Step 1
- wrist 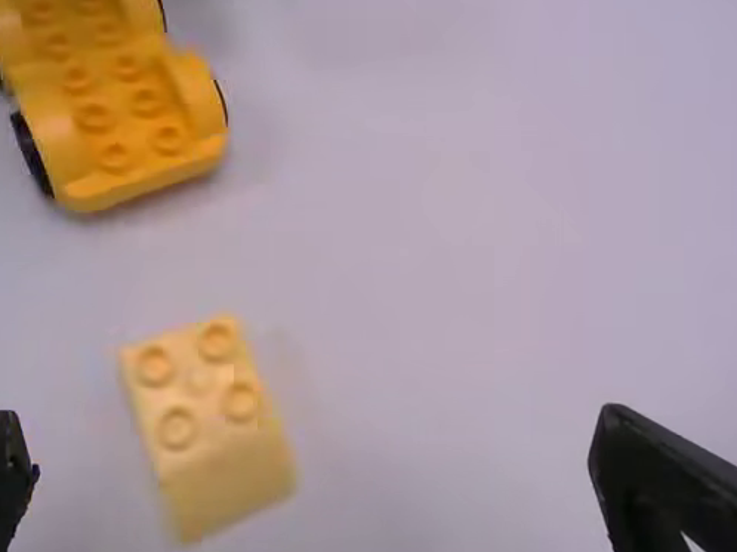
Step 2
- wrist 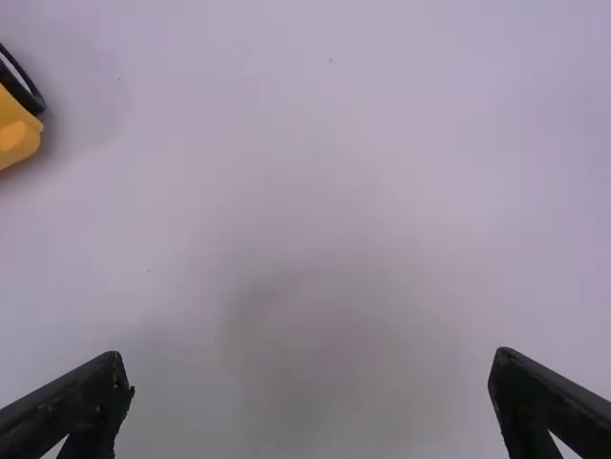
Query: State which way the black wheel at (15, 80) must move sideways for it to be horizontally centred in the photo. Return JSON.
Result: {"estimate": "right"}
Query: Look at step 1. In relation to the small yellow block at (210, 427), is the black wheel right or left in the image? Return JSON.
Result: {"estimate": "left"}
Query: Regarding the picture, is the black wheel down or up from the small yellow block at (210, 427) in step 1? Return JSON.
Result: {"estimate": "up"}
